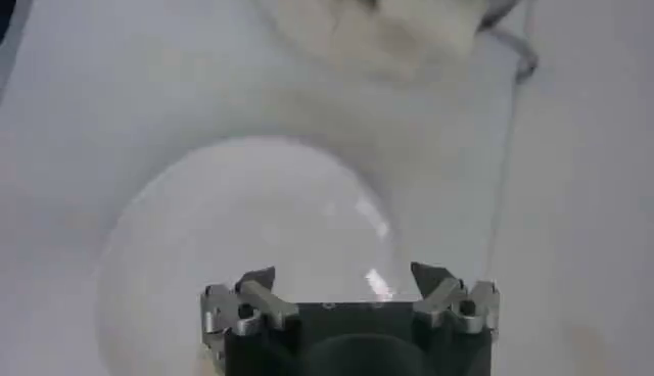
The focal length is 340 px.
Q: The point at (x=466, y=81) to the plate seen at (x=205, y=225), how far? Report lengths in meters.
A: about 0.400 m
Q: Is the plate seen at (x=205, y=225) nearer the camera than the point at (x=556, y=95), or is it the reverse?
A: the plate seen at (x=205, y=225)
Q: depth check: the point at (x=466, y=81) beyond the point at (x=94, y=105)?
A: yep
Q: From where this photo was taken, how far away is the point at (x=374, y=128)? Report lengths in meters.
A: about 0.426 m
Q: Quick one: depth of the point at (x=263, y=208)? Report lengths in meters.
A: about 0.365 m
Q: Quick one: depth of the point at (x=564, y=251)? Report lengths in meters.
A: about 0.411 m
